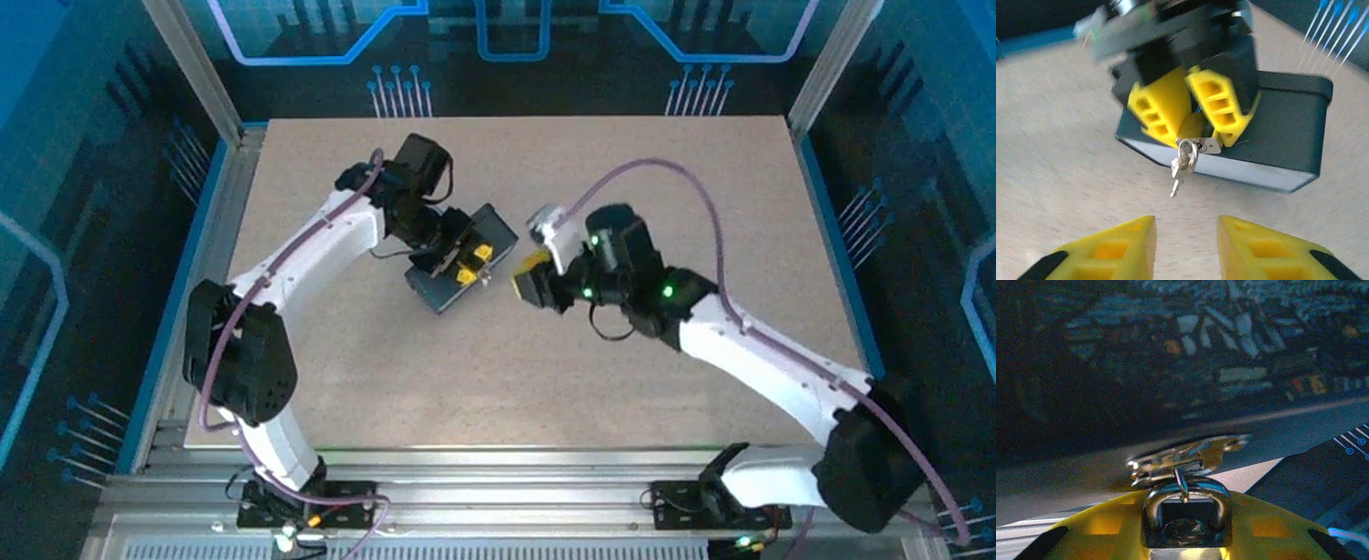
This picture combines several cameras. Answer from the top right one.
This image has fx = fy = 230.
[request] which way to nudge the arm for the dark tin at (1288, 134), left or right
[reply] right
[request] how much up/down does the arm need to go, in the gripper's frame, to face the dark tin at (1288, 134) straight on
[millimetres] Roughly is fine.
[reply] up: 7 mm
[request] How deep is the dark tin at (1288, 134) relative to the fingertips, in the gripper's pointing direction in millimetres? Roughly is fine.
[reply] ~77 mm
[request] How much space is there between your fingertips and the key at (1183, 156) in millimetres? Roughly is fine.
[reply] ~62 mm
